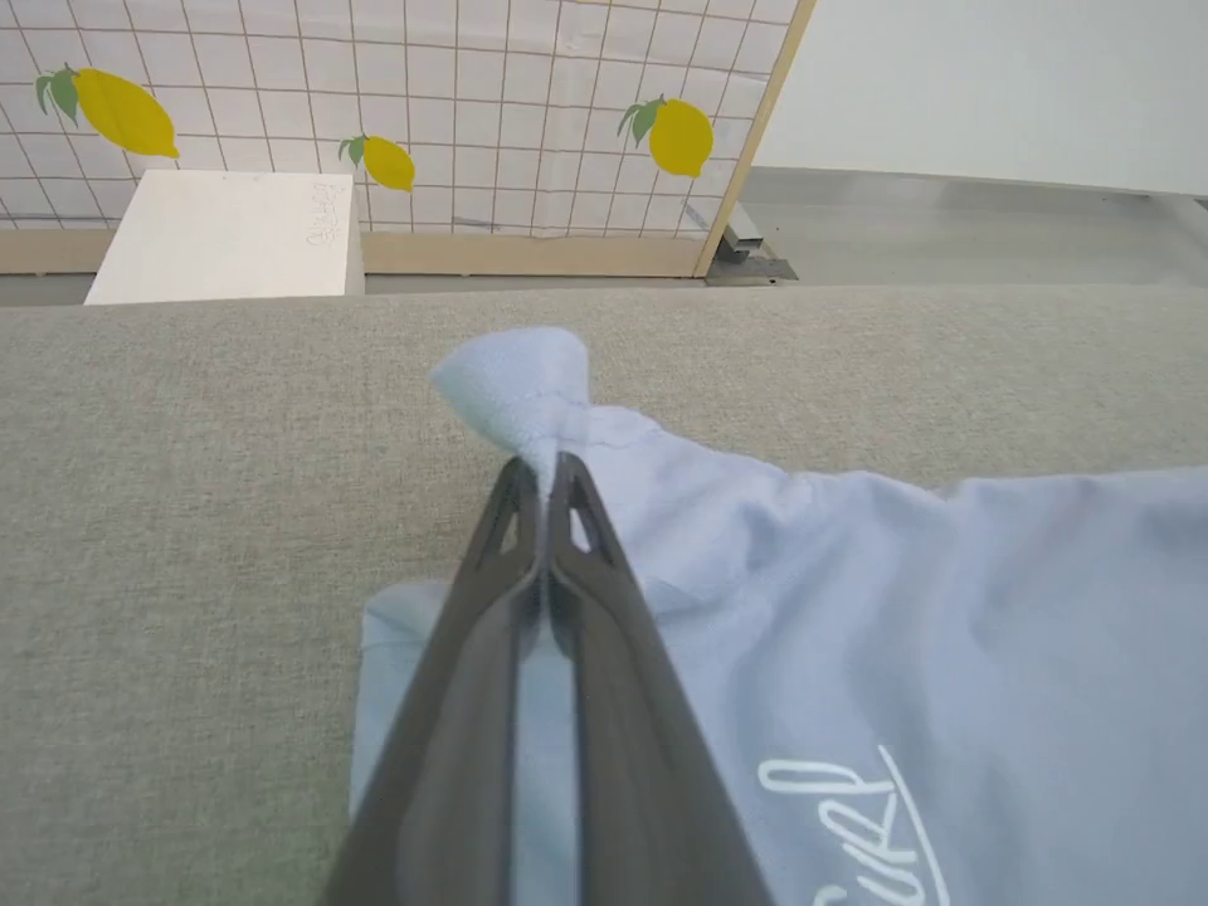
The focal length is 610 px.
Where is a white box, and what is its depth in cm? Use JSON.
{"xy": [225, 234], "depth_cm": 60.5}
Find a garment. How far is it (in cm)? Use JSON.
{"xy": [1003, 665], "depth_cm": 16.8}
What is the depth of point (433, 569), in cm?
17.2
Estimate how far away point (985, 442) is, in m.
0.232
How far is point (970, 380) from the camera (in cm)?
25.8
